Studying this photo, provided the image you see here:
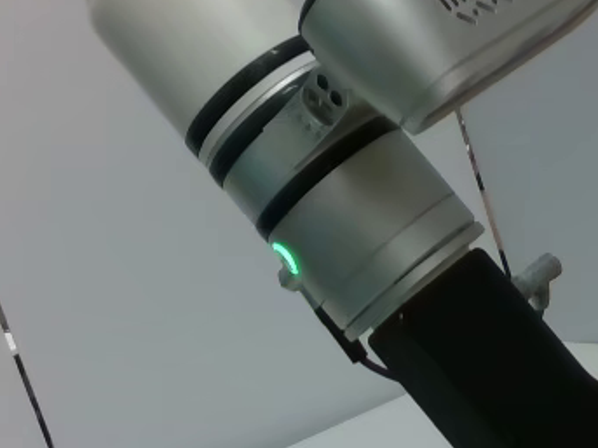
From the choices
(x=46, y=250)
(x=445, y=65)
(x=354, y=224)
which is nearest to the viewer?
(x=445, y=65)

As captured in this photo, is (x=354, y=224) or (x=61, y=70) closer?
(x=354, y=224)

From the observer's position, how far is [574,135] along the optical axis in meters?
0.778

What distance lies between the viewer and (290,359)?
0.860m

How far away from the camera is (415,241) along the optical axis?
30.9 cm

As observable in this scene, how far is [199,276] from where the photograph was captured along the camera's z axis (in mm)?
838

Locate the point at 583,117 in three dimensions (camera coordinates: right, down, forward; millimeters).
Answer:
(208, -78, 764)

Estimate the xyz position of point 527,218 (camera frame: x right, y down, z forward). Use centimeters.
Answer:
(19.0, -0.5, 86.7)

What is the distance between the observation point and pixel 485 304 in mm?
305

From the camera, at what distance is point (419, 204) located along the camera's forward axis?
0.314 m

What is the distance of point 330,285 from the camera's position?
1.042ft

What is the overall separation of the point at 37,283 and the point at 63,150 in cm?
10.0

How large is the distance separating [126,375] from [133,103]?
0.680ft

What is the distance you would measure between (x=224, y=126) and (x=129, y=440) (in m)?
0.545

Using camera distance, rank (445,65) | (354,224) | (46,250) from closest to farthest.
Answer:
(445,65) → (354,224) → (46,250)

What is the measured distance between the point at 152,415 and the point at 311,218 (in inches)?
21.43

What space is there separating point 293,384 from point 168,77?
556 millimetres

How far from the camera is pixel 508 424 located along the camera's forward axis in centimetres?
29.5

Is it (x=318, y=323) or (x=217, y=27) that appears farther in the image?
(x=318, y=323)

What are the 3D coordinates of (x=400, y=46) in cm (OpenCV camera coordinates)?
(2.5, -4.4, 26.1)

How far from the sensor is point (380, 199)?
0.313 metres

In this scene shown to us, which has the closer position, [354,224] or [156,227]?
[354,224]

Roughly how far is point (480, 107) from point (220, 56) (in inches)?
22.90
